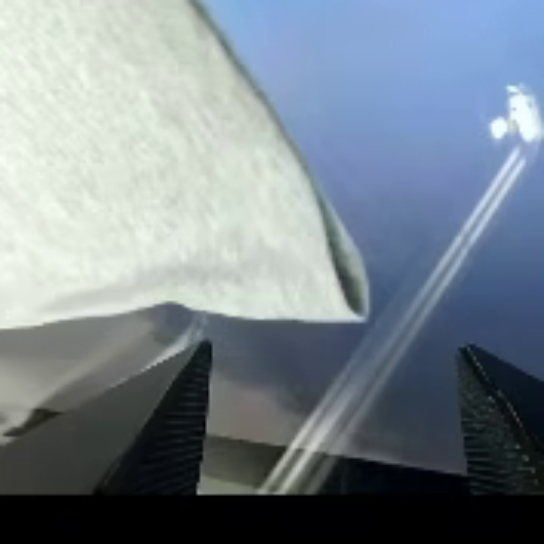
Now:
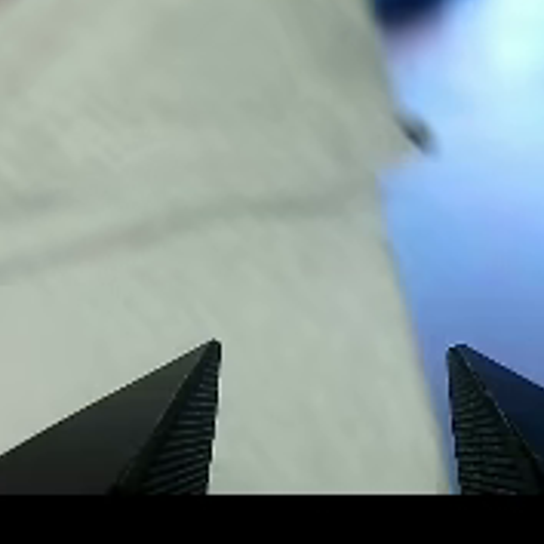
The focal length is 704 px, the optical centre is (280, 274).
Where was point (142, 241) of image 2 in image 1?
out of view
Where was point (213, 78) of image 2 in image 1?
out of view
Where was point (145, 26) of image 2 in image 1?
out of view
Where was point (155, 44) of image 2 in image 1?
out of view
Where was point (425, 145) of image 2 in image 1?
out of view
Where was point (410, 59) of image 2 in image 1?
out of view
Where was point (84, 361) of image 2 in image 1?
out of view
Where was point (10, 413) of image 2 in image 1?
out of view
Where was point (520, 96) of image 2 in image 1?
out of view
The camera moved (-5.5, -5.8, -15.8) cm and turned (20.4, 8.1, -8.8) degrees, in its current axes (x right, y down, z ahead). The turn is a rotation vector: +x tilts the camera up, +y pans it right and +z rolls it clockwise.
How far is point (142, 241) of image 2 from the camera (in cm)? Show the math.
Match in image 1: out of view, so can't triangulate
Depth ≈ 37.4 cm
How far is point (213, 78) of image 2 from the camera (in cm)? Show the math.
Match in image 1: out of view, so can't triangulate
Depth ≈ 33.8 cm
